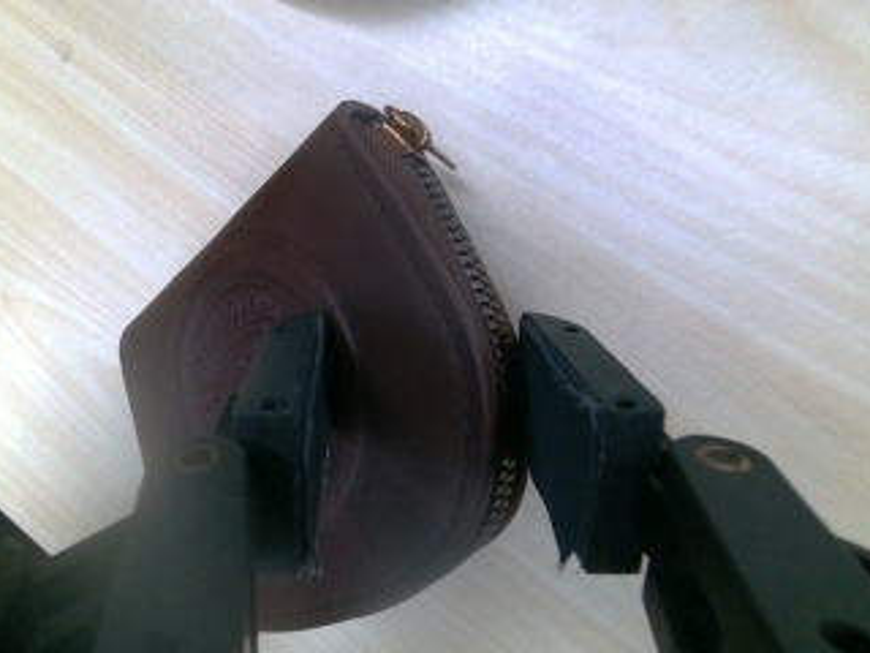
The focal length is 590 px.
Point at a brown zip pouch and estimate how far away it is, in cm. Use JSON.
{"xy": [343, 246], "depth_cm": 10.9}
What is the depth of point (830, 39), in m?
0.125
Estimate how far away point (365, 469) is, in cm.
11.2
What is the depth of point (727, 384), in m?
0.141
